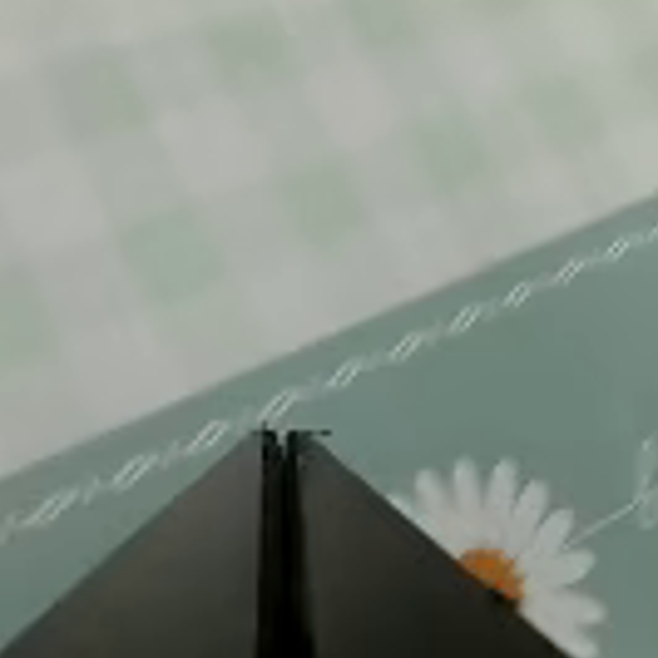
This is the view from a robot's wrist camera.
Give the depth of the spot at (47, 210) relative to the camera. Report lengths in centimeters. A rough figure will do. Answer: 47 cm
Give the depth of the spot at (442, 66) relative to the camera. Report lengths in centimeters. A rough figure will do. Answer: 57 cm
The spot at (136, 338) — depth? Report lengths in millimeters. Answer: 472 mm
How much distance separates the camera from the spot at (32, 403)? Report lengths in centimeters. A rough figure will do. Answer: 45 cm
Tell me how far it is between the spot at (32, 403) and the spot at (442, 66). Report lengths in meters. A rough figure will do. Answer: 0.26 m
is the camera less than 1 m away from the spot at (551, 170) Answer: yes
